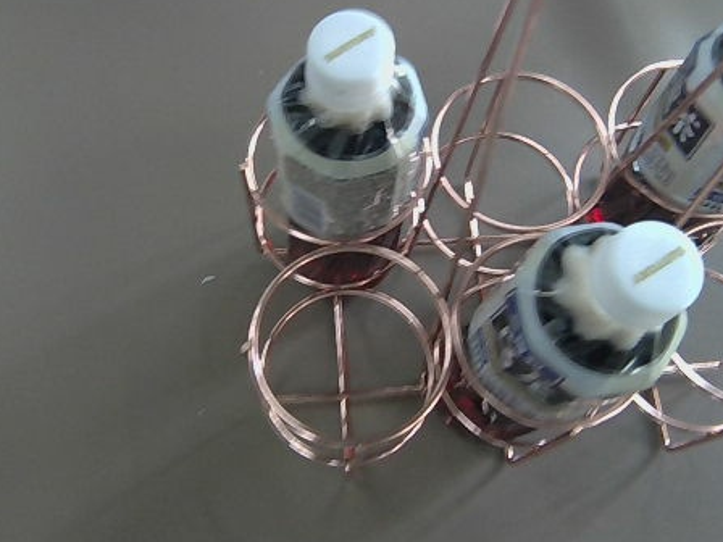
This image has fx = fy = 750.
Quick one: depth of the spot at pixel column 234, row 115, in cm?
49.3
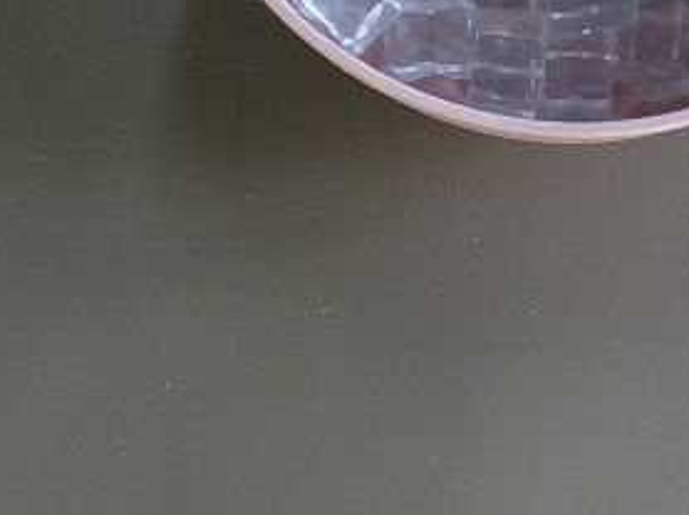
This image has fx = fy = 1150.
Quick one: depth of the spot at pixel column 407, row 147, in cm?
36.8
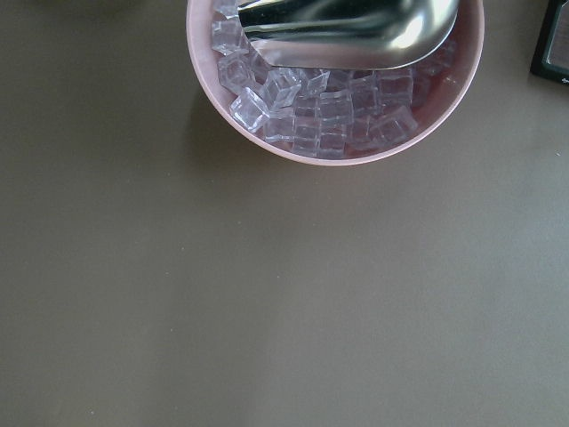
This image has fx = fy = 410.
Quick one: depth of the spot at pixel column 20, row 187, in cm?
36.9
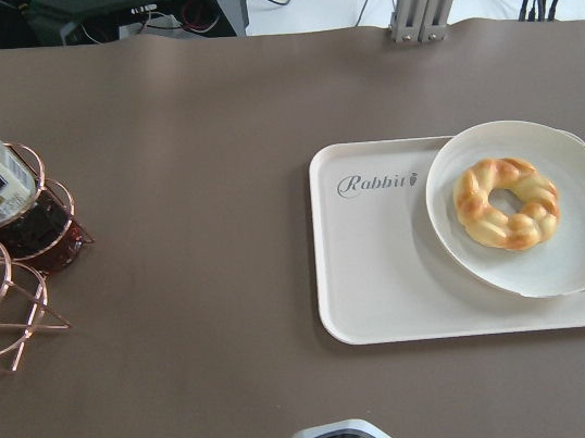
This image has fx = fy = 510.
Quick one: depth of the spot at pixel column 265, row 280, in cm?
50.4
